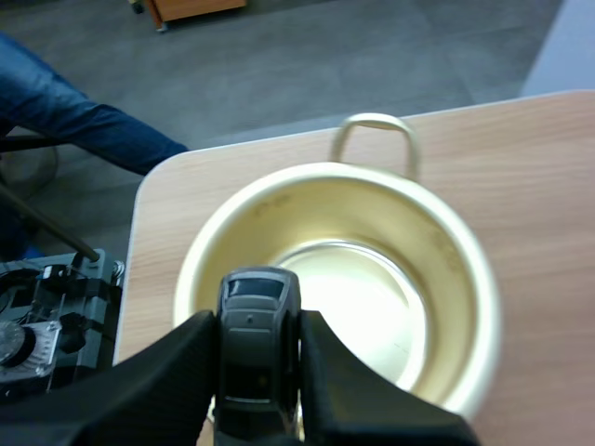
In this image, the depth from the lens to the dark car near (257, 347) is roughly 103 mm.
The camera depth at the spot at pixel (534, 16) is 1583 mm.
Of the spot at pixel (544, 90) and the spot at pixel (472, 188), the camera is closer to the spot at pixel (472, 188).
